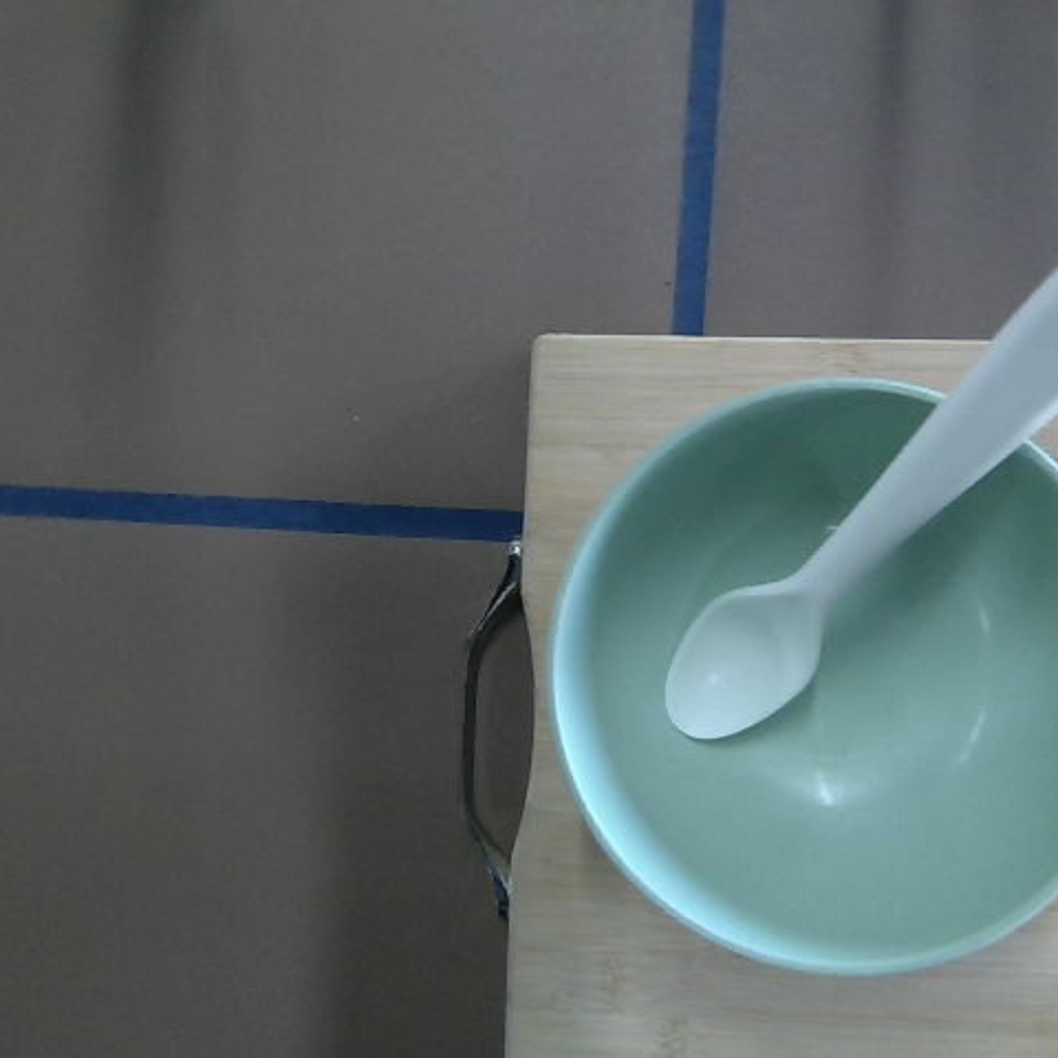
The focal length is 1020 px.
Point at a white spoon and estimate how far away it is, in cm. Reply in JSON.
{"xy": [746, 655], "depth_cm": 27.4}
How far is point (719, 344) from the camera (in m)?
0.311
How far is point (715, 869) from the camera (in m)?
0.256
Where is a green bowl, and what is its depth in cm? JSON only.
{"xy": [884, 827], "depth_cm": 26.8}
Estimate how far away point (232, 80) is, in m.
0.336
